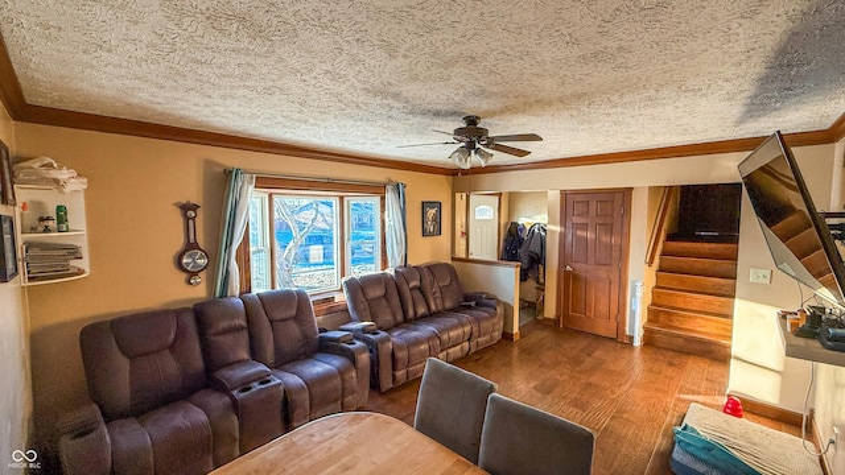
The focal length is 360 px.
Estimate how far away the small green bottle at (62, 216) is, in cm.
223.6
